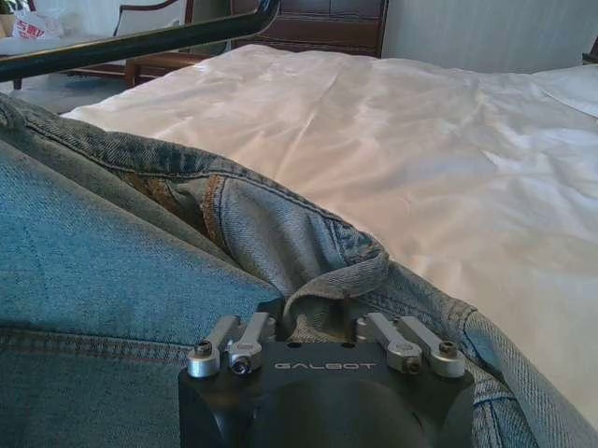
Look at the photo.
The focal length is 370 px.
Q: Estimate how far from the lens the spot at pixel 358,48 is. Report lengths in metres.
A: 2.677 metres
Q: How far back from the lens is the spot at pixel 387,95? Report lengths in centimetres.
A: 88.1 centimetres
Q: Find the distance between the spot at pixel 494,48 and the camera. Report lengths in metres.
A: 2.943 metres
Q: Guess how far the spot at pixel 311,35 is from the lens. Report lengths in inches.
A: 106.3 inches
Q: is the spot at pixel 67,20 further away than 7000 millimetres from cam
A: no
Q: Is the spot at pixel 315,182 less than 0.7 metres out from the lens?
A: yes
